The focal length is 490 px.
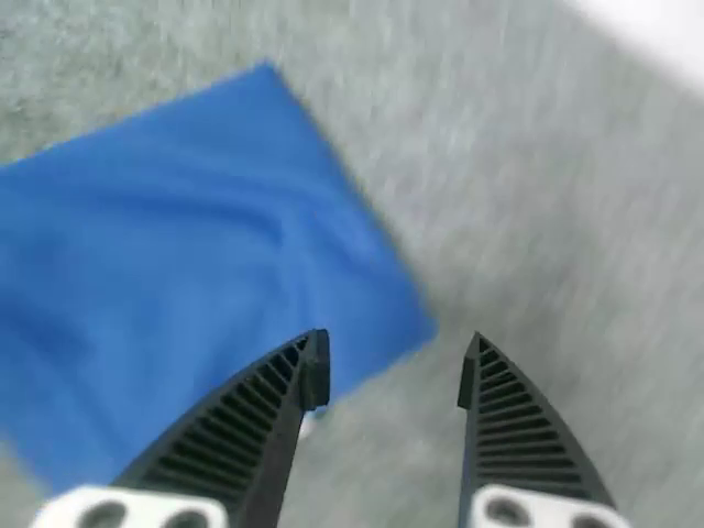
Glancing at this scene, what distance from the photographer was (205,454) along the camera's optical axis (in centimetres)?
8.5

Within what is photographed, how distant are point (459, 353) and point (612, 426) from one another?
0.089 meters

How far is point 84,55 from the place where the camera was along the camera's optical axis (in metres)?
0.221

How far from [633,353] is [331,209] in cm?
17.4

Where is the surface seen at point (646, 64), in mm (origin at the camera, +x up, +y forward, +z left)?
(118, 292, -167)

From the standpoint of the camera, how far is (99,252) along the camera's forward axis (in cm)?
21.3

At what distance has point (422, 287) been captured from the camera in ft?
0.794

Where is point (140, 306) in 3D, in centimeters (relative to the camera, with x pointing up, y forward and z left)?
(-1.8, 21.3, 9.5)

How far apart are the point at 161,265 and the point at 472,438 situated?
0.169m

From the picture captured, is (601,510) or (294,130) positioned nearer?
(601,510)

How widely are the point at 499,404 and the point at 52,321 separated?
0.188 metres

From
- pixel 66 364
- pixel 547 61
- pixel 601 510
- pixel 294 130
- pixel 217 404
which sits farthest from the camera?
pixel 547 61

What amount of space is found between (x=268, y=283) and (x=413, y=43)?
0.146 m

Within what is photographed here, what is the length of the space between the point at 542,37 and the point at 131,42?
0.215 metres

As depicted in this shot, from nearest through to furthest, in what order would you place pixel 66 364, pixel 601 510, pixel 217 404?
1. pixel 601 510
2. pixel 217 404
3. pixel 66 364

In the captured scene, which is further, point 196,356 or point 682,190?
point 682,190

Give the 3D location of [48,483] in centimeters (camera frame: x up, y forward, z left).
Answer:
(-8.8, 19.8, 12.6)

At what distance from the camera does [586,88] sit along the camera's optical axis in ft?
0.922

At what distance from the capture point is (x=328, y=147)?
0.791 feet

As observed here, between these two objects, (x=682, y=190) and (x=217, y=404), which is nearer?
(x=217, y=404)

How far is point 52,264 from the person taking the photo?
208 millimetres

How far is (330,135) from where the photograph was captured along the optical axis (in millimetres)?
243

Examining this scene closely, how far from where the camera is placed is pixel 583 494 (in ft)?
0.255
